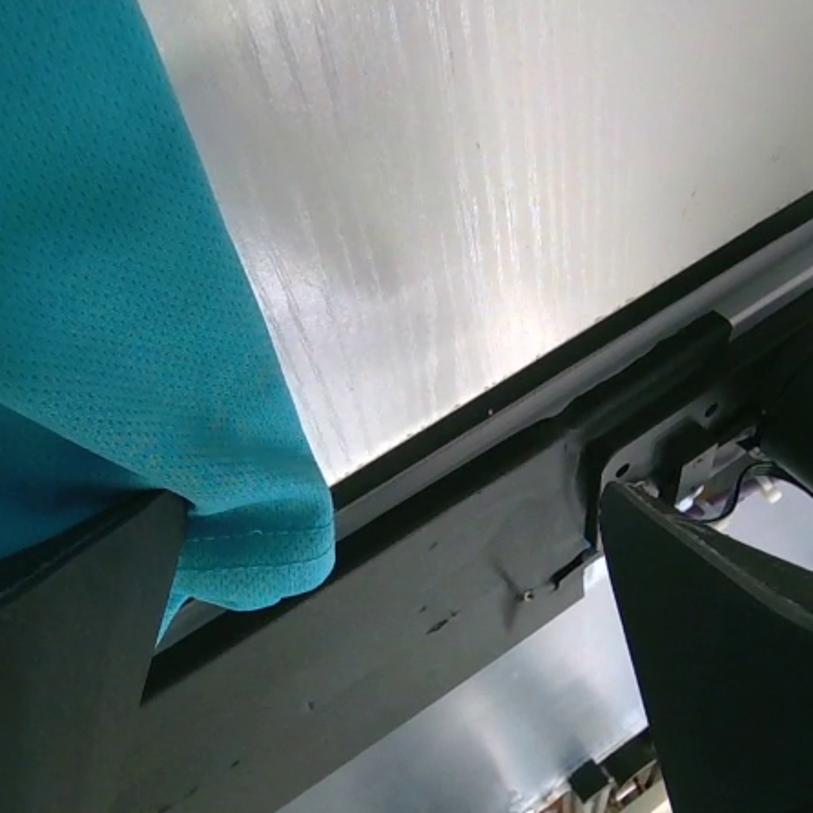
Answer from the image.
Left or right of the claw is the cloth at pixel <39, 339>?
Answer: The cloth at pixel <39, 339>? left.
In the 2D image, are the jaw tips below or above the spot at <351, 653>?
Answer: The jaw tips appear above the spot at <351, 653> in the 2D image.
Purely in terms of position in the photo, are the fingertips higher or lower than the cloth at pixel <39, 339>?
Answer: The fingertips are lower in the photo.
